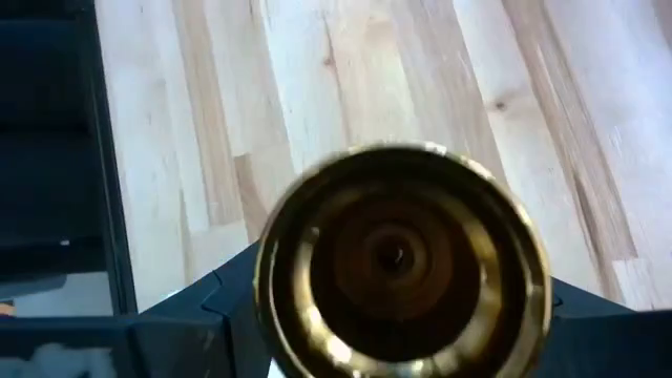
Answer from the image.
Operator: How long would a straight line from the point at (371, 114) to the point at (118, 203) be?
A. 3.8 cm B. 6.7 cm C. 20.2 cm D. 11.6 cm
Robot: C
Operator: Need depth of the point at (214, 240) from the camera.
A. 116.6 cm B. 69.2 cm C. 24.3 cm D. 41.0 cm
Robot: C
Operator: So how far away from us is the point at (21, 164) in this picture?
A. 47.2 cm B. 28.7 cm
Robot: A
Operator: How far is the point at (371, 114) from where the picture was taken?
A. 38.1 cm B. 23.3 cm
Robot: B
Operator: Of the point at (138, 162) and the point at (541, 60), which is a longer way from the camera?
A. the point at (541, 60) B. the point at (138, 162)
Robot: B
